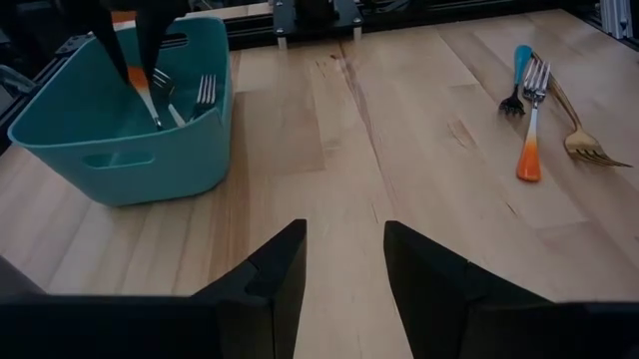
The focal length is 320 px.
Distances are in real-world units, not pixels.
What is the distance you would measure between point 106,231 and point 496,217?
0.303 metres

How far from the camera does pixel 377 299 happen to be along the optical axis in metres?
0.203

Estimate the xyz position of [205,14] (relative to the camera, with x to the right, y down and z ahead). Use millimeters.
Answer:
(-204, -296, 563)

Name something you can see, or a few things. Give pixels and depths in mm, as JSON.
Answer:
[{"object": "teal bin", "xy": [131, 150], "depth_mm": 218}]

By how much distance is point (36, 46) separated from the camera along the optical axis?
220.0 centimetres

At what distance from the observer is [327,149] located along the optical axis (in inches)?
11.93

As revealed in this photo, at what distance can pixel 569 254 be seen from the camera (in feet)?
0.697

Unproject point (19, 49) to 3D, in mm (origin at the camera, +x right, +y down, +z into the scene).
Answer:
(-2072, -916, 2200)

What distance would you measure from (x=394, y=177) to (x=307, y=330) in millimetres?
141

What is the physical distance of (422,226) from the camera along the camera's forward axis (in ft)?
0.776

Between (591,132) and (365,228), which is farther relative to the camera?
(591,132)

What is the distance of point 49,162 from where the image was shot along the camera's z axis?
0.720ft

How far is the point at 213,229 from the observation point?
251 millimetres

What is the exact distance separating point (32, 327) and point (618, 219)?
0.309 meters

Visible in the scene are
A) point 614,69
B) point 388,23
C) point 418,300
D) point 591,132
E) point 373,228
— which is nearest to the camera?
point 418,300

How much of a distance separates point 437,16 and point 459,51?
0.090 m

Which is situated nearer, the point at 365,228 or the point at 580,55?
the point at 365,228

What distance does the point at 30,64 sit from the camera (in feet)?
7.474
